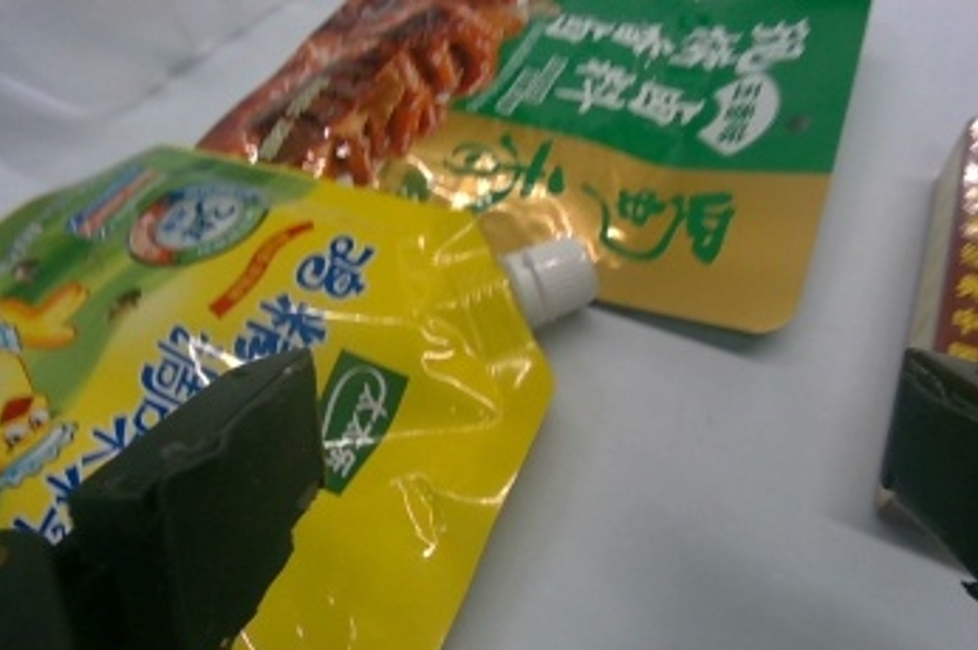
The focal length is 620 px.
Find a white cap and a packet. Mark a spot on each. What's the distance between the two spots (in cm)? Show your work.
White cap: at (552, 275), depth ~ 16.1 cm
Packet: at (623, 122), depth ~ 21.4 cm
Gap across the image ~ 6.4 cm
Depth gap = 21.4 - 16.1 = 5.3 cm
Total distance = sqrt(gap across the image**2 + depth gap**2) = sqrt(6.4**2 + 5.3**2) = 8.3 cm
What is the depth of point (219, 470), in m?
0.065
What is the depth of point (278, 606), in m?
0.124
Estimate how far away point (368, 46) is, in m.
0.256
